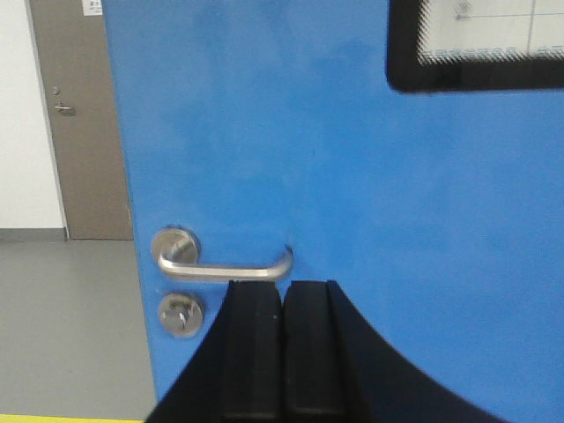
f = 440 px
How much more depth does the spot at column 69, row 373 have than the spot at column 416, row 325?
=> About 1374 mm.
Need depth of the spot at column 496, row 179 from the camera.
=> Around 399 mm.
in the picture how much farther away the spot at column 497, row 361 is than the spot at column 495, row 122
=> My estimate is 85 mm.
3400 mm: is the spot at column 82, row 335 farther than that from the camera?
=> no
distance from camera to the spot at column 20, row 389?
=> The camera is 1753 mm from the spot at column 20, row 389.
